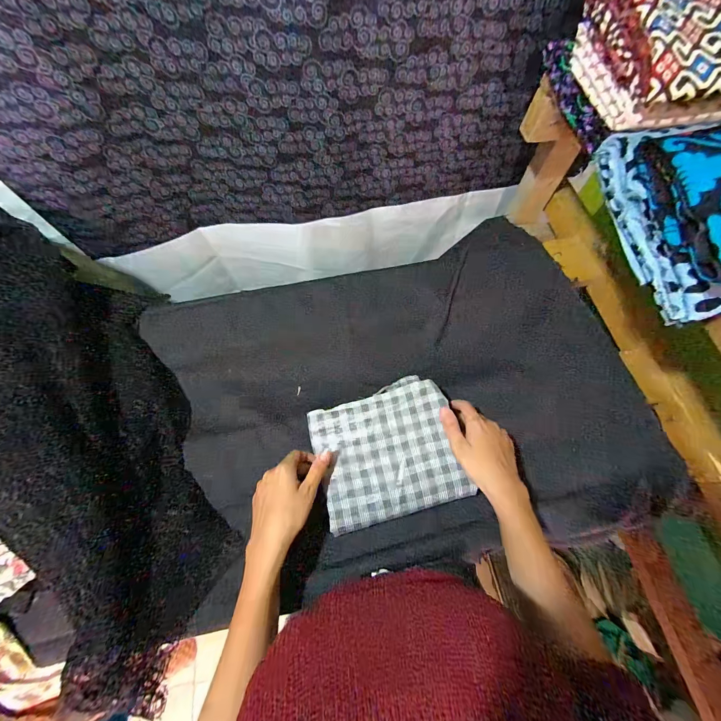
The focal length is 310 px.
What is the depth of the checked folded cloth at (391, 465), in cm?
41.3
